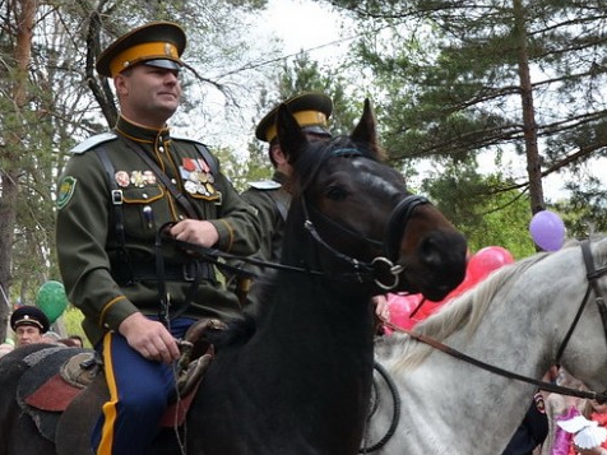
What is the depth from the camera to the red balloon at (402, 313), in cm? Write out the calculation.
Edges: (387, 298), (421, 298)
True size across the line of sight ≈ 28.3 cm
Size in the image = 421 - 387 = 34 px
Focal length ≈ 1160 px
Distance from the camera = focal length × true size / size in the image = 1160 × 28.3 / 34 = 965.5 cm
